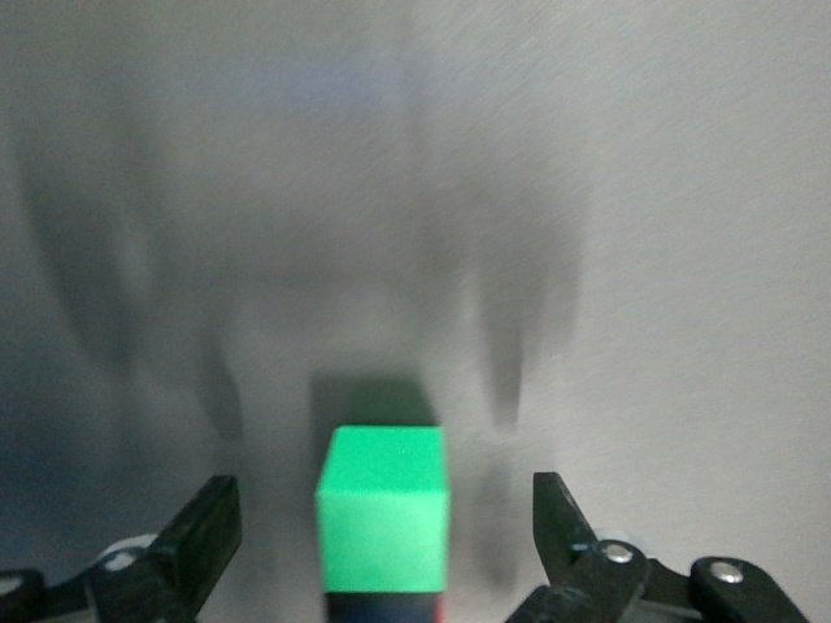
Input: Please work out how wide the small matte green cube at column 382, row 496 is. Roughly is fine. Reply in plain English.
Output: That'd be about 4 centimeters.
